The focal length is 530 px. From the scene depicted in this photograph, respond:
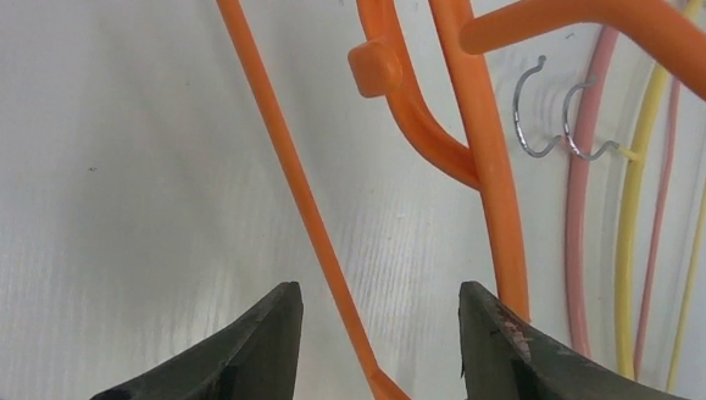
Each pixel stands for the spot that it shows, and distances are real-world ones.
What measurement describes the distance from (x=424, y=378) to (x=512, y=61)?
185 millimetres

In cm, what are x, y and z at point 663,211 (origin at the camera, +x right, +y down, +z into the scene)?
(24.1, 0.9, 39.1)

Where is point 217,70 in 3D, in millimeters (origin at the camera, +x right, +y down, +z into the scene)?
(-53, -51, 216)

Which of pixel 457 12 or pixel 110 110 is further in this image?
pixel 110 110

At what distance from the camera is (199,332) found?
212 millimetres

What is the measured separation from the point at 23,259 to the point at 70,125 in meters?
0.048

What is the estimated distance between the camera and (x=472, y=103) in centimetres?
11.1

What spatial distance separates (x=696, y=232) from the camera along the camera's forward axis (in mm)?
420

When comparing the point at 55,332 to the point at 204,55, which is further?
the point at 204,55

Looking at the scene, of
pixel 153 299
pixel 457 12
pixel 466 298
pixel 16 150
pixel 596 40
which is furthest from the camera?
pixel 596 40

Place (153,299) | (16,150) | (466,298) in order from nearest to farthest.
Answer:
1. (466,298)
2. (16,150)
3. (153,299)

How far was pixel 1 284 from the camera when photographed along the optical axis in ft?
0.589

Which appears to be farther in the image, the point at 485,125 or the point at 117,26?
the point at 117,26

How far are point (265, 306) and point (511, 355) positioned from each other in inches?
2.28

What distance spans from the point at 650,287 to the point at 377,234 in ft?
0.839

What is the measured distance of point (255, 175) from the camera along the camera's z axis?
0.736 ft

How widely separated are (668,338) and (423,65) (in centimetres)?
31.1

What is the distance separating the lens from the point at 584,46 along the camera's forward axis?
33.8 cm

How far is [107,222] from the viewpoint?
0.196 m

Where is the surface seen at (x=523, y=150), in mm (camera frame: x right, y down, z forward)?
(102, -29, 309)

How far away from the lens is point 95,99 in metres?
0.194

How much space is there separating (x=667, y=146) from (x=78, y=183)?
0.397 metres

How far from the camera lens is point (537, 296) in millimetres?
317
